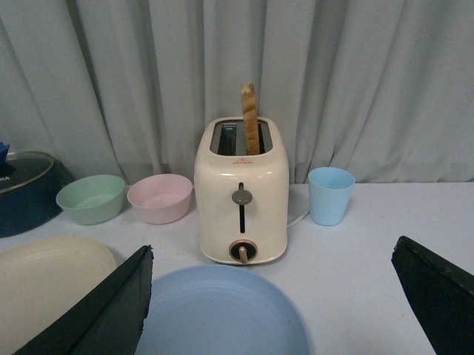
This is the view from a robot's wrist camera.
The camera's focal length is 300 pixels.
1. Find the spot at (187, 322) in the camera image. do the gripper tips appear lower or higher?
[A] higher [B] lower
A
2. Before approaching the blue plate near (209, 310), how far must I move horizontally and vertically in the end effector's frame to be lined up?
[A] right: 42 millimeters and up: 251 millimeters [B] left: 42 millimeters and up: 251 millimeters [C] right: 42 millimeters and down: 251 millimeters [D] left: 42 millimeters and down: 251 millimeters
D
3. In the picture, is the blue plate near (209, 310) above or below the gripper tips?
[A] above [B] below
B
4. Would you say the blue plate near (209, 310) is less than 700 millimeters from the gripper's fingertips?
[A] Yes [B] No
A
